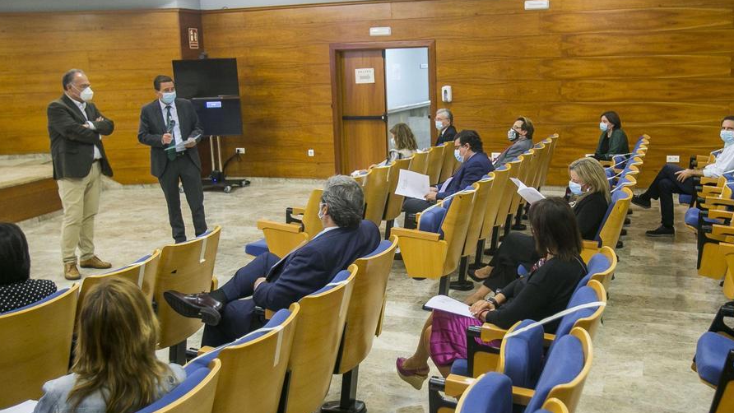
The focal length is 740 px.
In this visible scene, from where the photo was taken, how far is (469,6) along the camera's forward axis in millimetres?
10098

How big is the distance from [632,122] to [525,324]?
7.53m

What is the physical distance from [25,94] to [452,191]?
786 cm

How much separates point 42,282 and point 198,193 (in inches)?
148

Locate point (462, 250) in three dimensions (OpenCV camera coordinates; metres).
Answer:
(0.70, 0.32, 5.38)

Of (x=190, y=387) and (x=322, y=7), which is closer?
(x=190, y=387)

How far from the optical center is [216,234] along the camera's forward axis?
161 inches

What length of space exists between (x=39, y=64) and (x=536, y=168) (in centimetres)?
777

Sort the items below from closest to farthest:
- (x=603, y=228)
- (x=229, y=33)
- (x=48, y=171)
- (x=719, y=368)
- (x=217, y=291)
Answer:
(x=719, y=368) < (x=217, y=291) < (x=603, y=228) < (x=48, y=171) < (x=229, y=33)

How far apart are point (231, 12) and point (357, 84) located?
7.33 feet

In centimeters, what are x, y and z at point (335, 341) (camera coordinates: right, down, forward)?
(-13, 55, 303)

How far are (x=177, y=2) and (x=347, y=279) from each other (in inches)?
361

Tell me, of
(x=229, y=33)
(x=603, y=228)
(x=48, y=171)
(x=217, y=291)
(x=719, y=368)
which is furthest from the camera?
(x=229, y=33)

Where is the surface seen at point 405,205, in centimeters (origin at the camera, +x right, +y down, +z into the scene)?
(35, -1, 662)

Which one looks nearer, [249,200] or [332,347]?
[332,347]

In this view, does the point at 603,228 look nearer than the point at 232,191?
Yes

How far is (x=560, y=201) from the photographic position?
3299 mm

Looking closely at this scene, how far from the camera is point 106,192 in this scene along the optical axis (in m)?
11.0

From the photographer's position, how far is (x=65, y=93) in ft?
20.8

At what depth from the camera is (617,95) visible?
9.68 meters

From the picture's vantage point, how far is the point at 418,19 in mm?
10390

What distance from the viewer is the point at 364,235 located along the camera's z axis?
366 centimetres

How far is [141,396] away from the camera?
209cm
